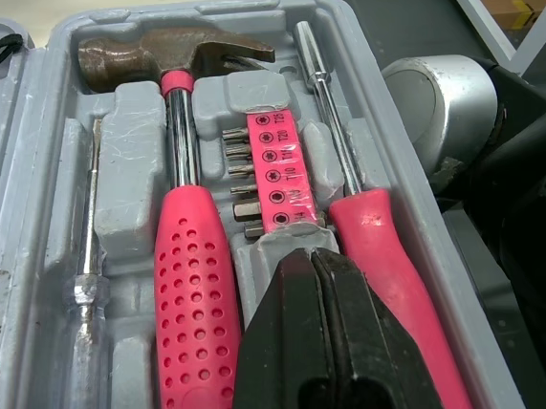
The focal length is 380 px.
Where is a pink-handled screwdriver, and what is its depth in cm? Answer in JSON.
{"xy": [391, 269], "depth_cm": 9.9}
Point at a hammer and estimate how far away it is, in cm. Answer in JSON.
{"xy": [185, 280], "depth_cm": 9.7}
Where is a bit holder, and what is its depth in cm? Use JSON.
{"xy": [273, 175], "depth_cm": 11.6}
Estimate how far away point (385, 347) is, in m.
0.061
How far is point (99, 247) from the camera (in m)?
0.109
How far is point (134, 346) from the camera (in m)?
0.096
